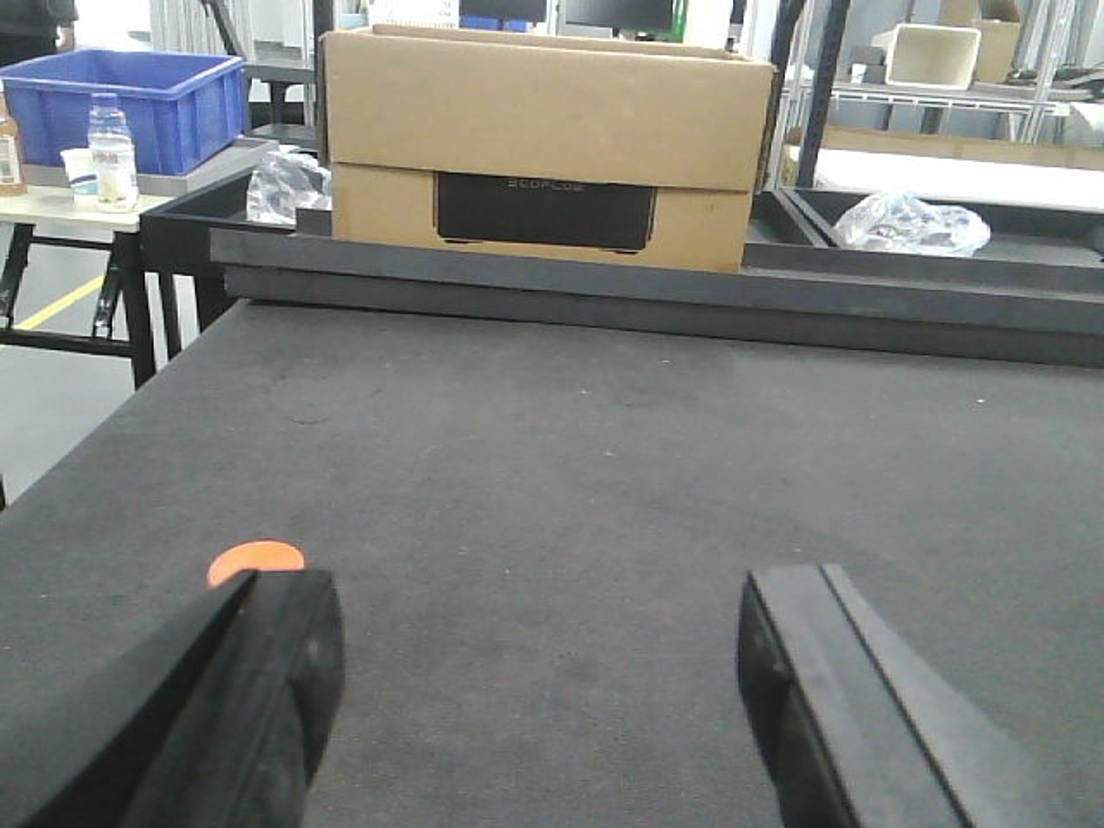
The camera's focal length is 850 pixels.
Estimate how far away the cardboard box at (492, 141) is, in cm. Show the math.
True size ≈ 44.8 cm
Endpoints: (330, 128), (756, 163)
Apparent size = √((756 − 330)² + (163 − 128)²) = 427 px
Distance from the camera = focal length × true size ÷ apparent size = 850 × 44.8 ÷ 427 = 89.2 cm
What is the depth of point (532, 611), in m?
0.521
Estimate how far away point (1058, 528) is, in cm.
65.1
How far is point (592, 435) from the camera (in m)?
0.731
